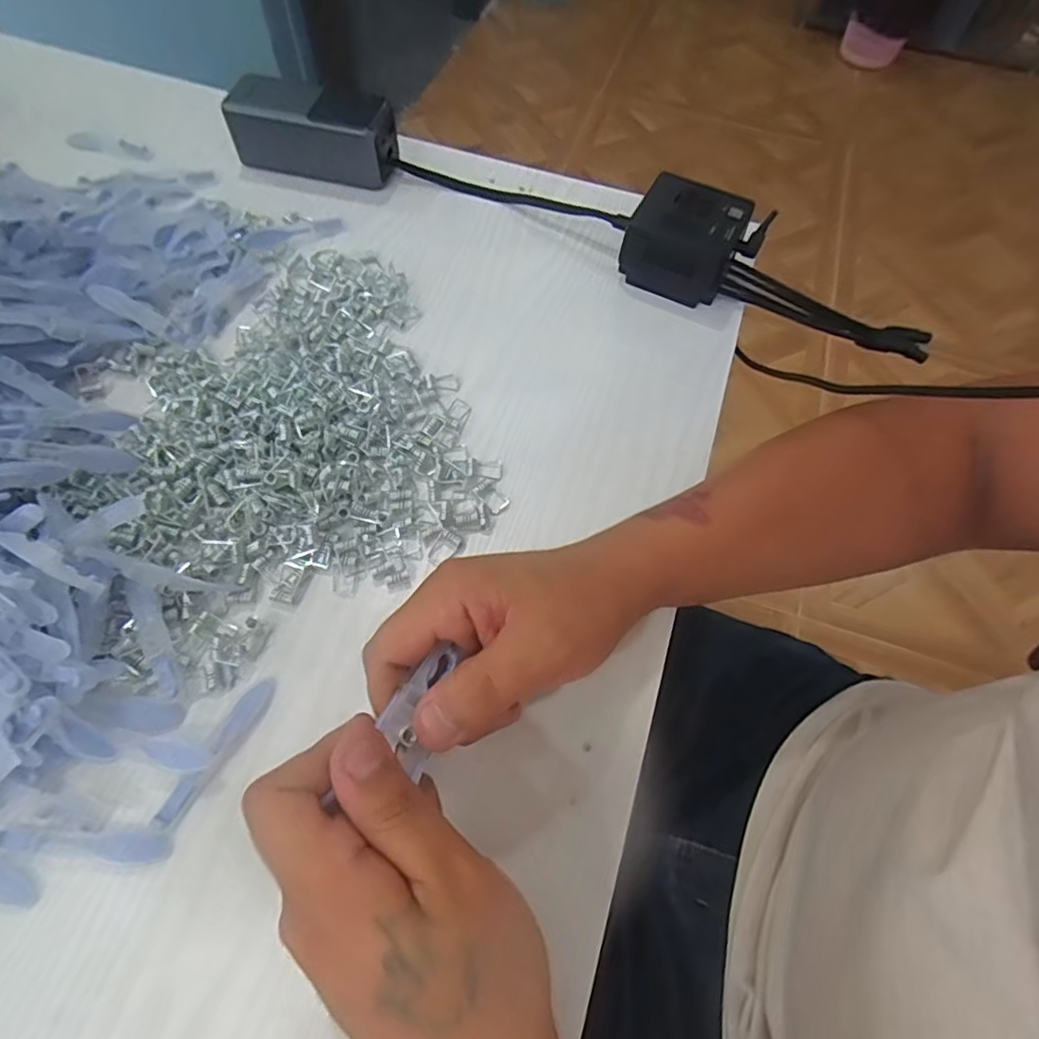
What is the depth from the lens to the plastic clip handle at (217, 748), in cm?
29.2
